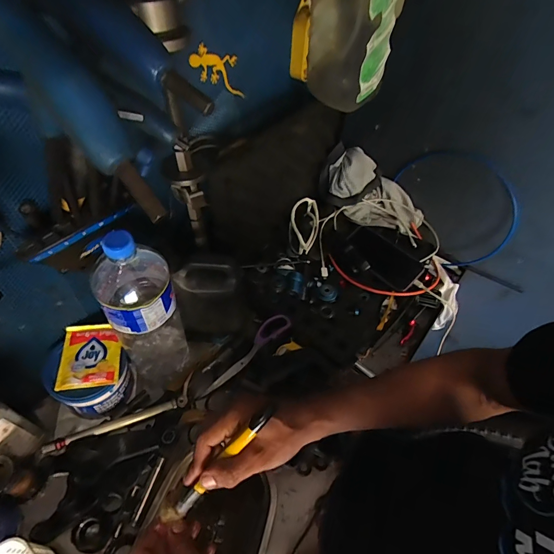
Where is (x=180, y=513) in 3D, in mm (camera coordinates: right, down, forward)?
(-98, 241, 358)

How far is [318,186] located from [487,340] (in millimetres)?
513

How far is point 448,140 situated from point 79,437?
0.871 meters

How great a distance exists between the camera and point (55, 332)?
1.645ft

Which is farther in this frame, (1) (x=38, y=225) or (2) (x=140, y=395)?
(2) (x=140, y=395)

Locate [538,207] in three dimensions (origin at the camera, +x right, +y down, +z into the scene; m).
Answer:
(0.448, -0.119, 0.599)

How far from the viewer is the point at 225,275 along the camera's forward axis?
19.91 inches

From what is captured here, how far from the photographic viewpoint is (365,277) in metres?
0.640

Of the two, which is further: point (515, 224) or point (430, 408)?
point (515, 224)

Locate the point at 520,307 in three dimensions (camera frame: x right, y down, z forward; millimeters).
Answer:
(505, 63, 726)

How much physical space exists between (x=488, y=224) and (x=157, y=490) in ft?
2.388

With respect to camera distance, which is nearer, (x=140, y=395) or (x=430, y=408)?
(x=430, y=408)

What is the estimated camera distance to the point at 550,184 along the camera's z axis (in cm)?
56.8

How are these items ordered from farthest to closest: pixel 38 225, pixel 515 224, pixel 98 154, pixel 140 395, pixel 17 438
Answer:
1. pixel 515 224
2. pixel 140 395
3. pixel 17 438
4. pixel 38 225
5. pixel 98 154

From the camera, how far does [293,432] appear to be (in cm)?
37.1

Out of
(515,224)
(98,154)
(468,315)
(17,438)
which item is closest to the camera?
(98,154)

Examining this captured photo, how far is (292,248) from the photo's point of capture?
70.3cm

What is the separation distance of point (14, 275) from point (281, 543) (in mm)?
480

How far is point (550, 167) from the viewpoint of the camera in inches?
21.60

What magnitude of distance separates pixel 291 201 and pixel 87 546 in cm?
61.9

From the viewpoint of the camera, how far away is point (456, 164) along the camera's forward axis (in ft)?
2.174

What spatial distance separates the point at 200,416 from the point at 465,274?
2.007ft

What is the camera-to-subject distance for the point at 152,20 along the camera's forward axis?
335 millimetres
